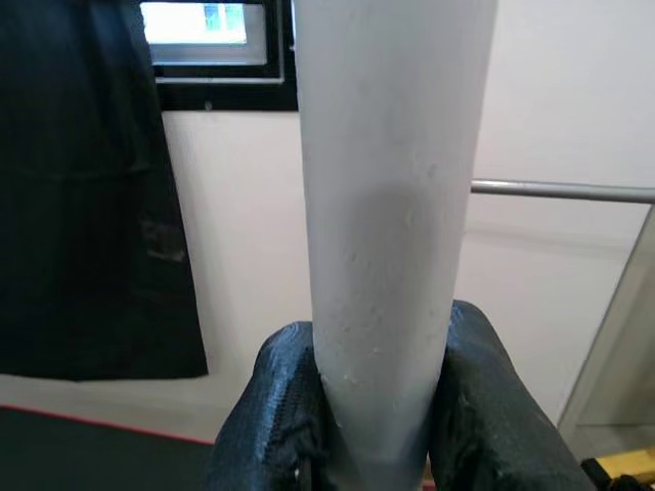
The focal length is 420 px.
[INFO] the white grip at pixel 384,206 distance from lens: 5.3 centimetres.
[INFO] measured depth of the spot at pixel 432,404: 7.2 centimetres.
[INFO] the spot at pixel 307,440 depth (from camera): 6.2 centimetres.
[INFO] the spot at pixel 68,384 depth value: 86.5 centimetres.
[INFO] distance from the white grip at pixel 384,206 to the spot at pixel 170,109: 59.5 centimetres.
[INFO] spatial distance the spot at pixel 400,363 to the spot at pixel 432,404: 1.5 centimetres.
